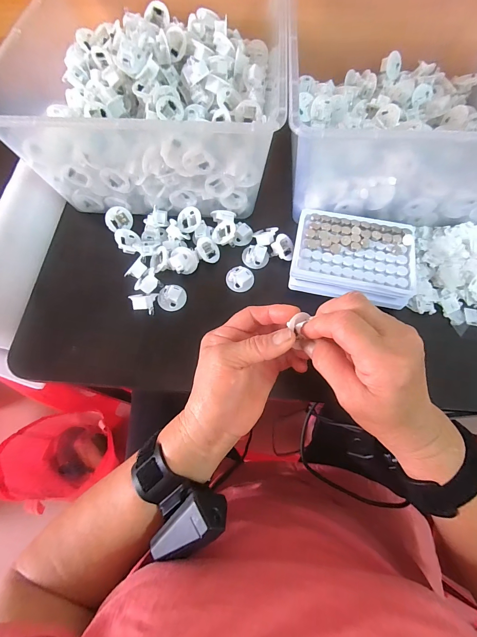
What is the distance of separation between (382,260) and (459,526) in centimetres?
24.8

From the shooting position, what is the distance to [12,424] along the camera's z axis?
3.469 feet

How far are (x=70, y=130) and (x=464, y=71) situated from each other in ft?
1.814

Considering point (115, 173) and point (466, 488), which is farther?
point (115, 173)

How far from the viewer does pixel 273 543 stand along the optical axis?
0.258 m

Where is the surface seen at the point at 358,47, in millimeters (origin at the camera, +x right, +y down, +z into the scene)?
(192, -432, 470)

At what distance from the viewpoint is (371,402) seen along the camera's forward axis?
0.203 metres

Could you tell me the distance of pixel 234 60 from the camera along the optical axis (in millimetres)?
359

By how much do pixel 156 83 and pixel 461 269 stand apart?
0.431 meters

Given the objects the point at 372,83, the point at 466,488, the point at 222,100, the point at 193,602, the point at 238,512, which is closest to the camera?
the point at 193,602

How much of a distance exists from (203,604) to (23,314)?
33.7 centimetres

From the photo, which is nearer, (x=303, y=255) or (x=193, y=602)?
(x=193, y=602)

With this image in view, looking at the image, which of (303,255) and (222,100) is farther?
(222,100)

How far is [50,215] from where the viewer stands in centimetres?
40.0

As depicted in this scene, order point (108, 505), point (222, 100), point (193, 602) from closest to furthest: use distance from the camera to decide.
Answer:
point (193, 602) → point (108, 505) → point (222, 100)

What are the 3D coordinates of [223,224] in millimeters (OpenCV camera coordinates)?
(-19, -119, 373)

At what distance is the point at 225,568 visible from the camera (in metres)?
0.226

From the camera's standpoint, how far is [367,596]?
0.206 meters

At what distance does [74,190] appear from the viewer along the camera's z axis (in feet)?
1.210

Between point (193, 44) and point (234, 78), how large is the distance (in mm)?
60

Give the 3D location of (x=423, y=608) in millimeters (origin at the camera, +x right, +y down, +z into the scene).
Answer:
(127, 199, 202)

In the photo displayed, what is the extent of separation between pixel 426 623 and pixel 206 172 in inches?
16.13

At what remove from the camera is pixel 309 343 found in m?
0.253
